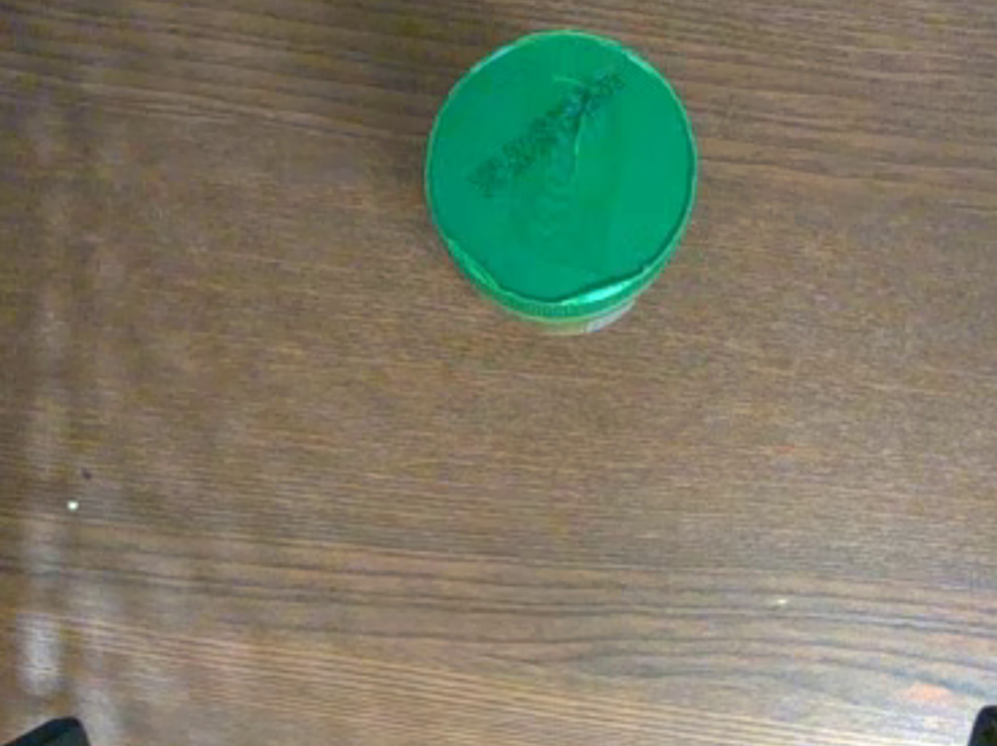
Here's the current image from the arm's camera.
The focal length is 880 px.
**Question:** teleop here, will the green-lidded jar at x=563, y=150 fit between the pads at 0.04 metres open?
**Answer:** No.

